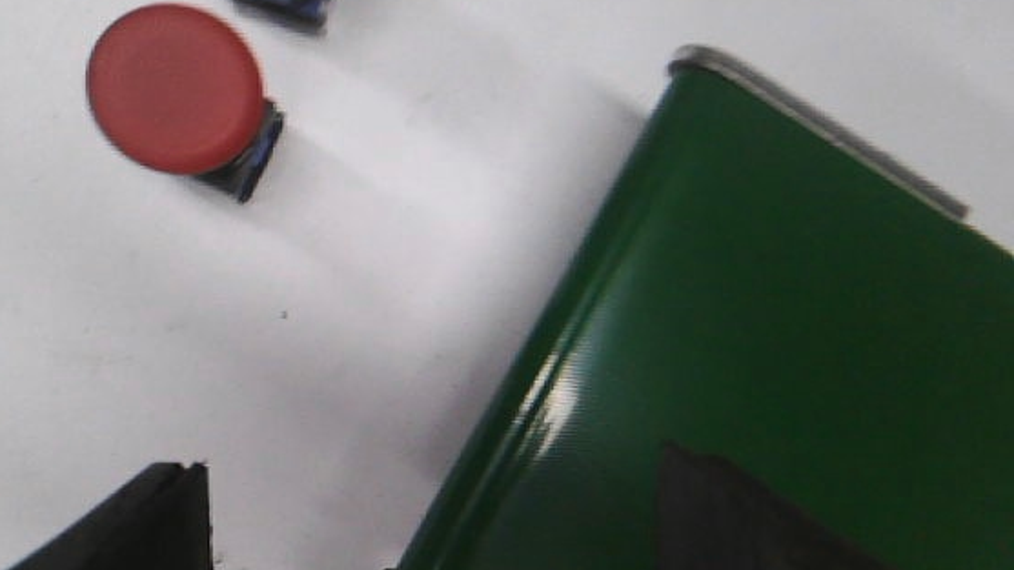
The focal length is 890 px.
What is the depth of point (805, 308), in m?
0.224
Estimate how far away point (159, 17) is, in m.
0.199
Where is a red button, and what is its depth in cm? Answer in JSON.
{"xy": [173, 79], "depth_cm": 19.9}
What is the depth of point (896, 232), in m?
0.227
